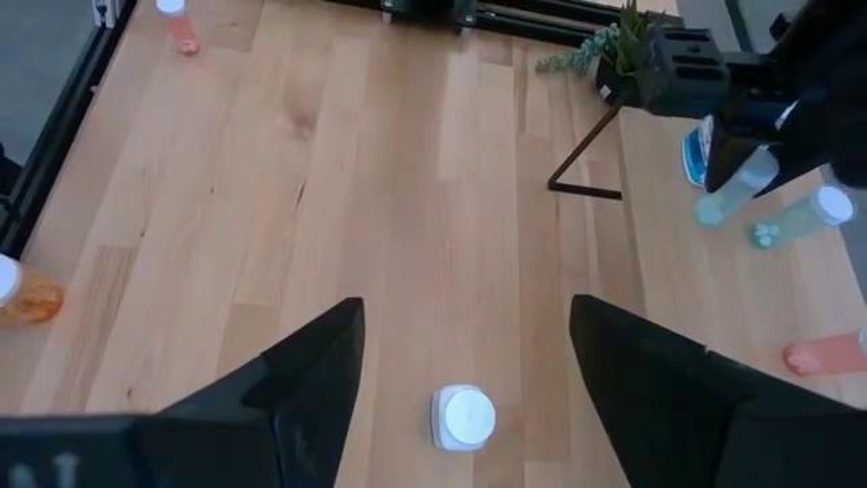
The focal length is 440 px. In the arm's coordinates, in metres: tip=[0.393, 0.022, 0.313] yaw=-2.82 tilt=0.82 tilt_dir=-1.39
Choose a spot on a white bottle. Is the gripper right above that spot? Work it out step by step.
White bottle: at (465, 416)
Spot straight below the gripper: (390, 410)
Offset right in the image ≈ 0.051 m
Offset up in the image ≈ -0.009 m
Image right, in the arm's axes = (cos(yaw), sin(yaw)) = (cos(-2.82), sin(-2.82)) = (-0.949, -0.316)
Image up, in the arm's axes = (-sin(yaw), cos(yaw)) = (0.316, -0.949)
Move = offset right × image right + offset up × image up = 0.051 × (-0.949, -0.316) + (-0.009) × (0.316, -0.949) = (-0.051, -0.008) m
New position = tip + move = (0.393, 0.022) + (-0.051, -0.008) = (0.342, 0.014) m
Length of the move = √((-0.051)² + (-0.008)²) = 0.052 m
Lined up (within 0.02 m)? 0.052 ≥ 0.02, so no
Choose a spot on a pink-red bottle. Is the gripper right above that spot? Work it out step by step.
Pink-red bottle: at (827, 355)
Spot straight below the gripper: (390, 410)
Offset right in the image ≈ 0.279 m
Offset up in the image ≈ 0.025 m
Image right, in the arm's axes = (cos(yaw), sin(yaw)) = (cos(-2.82), sin(-2.82)) = (-0.949, -0.316)
Image up, in the arm's axes = (-sin(yaw), cos(yaw)) = (0.316, -0.949)
Move = offset right × image right + offset up × image up = 0.279 × (-0.949, -0.316) + 0.025 × (0.316, -0.949) = (-0.257, -0.112) m
New position = tip + move = (0.393, 0.022) + (-0.257, -0.112) = (0.136, -0.090) m
Length of the move = √((-0.257)² + (-0.112)²) = 0.280 m
Lined up (within 0.02 m)? 0.280 ≥ 0.02, so no
